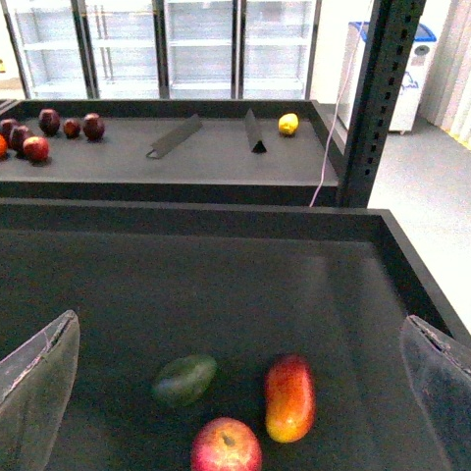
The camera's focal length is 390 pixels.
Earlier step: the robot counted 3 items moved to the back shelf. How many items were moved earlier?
3 items were moved to the back shelf.
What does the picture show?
A gripper over a black surface holding a few fruit-like items, with more on a dark display behind and glass-doored cabinets in the background.
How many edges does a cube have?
Twelve edges
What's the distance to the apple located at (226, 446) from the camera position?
41.3 cm.
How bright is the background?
Bright, nearly washed out
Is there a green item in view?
Yes, there is.
